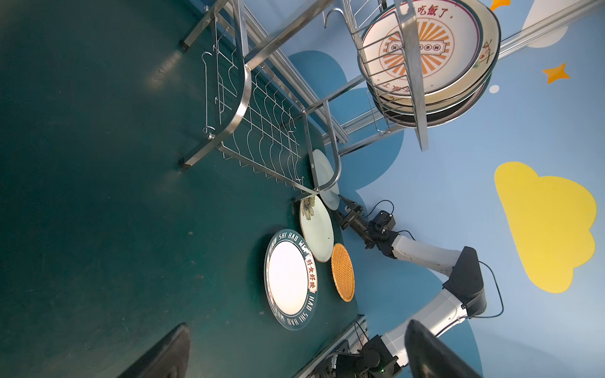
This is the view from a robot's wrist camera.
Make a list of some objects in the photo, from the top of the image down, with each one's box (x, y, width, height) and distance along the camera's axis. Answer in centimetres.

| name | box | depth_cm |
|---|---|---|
| white plate with orange print | [362, 0, 121, 97] | 33.6 |
| white plate with orange print | [376, 0, 125, 113] | 31.2 |
| white oval plate | [299, 197, 35, 66] | 64.1 |
| orange woven basket | [331, 243, 24, 59] | 71.4 |

